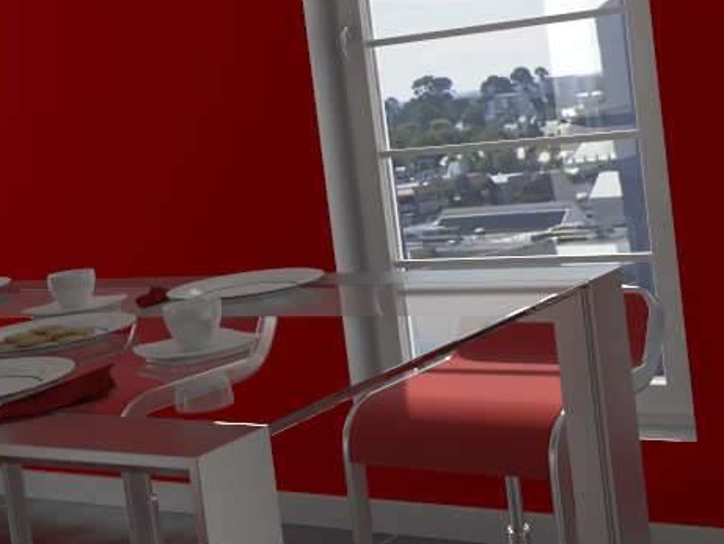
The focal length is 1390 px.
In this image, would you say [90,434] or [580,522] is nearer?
[90,434]

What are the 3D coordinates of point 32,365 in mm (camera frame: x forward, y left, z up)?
(1497, 350, -98)

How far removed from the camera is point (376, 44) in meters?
3.81

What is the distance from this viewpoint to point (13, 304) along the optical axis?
2.07 m

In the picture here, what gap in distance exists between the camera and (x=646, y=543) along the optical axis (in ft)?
5.79

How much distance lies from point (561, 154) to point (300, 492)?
1283 millimetres

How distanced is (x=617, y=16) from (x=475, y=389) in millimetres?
1450

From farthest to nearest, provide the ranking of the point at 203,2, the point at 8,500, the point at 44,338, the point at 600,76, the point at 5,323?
1. the point at 203,2
2. the point at 600,76
3. the point at 8,500
4. the point at 5,323
5. the point at 44,338

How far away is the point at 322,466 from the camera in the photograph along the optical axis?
159 inches

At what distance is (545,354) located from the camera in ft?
8.03

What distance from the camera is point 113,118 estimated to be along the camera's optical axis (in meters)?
4.25

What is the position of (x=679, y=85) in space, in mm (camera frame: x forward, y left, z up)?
(3221, -742, 434)

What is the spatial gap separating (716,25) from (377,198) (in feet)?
3.71

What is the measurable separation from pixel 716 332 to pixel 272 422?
231cm

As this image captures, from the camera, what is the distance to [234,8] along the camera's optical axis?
3911 mm

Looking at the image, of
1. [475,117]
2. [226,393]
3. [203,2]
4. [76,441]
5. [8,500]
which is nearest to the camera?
[76,441]

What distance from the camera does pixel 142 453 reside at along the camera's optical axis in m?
1.12

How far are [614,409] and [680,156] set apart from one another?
5.49ft

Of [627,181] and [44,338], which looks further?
[627,181]

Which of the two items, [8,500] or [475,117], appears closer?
[8,500]

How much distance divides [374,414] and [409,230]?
161cm

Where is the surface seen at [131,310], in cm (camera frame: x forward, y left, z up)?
(187, 31, -5)

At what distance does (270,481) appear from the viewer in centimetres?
115
